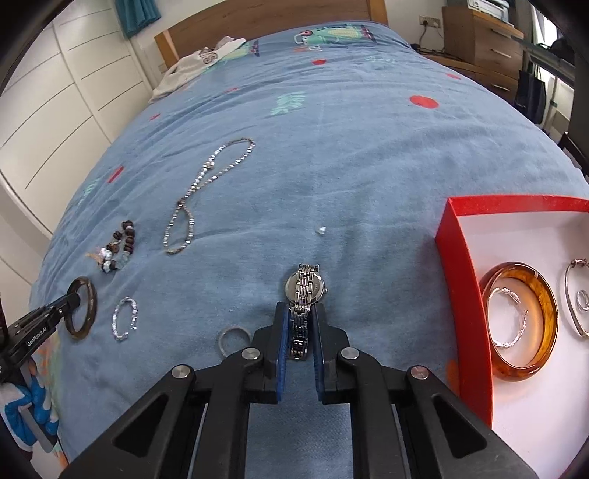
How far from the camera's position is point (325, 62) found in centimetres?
44.1

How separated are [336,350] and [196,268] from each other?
0.378 ft

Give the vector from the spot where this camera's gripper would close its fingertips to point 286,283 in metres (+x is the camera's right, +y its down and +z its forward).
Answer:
(-0.009, -0.018, 0.002)

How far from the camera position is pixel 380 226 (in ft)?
0.452

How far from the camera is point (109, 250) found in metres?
0.195

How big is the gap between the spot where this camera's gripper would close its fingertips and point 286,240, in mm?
48

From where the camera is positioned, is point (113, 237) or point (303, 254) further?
point (113, 237)

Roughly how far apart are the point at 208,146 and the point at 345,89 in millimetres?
233

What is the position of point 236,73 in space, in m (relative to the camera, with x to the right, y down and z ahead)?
(-0.215, -0.600, 0.572)

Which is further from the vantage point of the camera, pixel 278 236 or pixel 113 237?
pixel 113 237

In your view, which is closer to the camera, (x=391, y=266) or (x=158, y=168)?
(x=391, y=266)

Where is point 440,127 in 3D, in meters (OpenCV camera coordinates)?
(0.156, -0.138, 0.190)

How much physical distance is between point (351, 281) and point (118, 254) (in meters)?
0.233

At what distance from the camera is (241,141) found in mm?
239

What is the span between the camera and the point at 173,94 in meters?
0.728

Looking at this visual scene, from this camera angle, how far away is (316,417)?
87 mm

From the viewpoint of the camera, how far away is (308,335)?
4.28 inches

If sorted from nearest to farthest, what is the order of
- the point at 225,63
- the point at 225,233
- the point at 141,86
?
the point at 225,233, the point at 225,63, the point at 141,86

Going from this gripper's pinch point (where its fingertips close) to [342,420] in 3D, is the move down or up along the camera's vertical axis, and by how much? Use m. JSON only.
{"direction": "down", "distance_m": 0.043}

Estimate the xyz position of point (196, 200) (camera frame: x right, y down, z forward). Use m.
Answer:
(-0.097, -0.048, 0.193)

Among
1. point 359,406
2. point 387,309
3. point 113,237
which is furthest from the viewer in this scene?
point 113,237

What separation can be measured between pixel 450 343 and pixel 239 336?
116mm

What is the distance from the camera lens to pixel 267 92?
34.1cm

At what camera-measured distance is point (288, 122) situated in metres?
0.244

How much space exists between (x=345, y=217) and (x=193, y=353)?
0.131m

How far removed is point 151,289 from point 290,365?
126 millimetres

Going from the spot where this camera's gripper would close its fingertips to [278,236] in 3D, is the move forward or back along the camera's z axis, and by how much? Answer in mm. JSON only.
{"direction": "forward", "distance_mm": 21}
